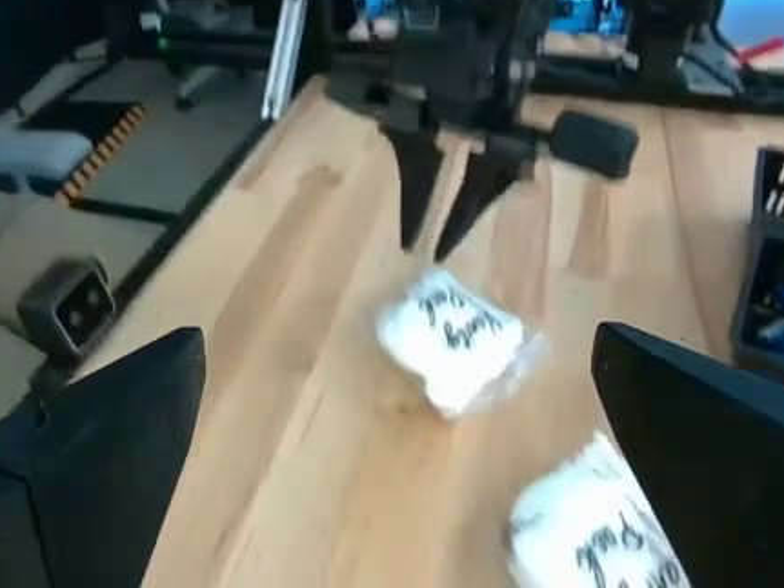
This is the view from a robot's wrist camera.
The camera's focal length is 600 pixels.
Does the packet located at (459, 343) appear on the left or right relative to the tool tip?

right

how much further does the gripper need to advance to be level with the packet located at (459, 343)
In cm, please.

20.8

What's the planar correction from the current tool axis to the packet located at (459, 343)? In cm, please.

right: 4.7 / down: 11.1

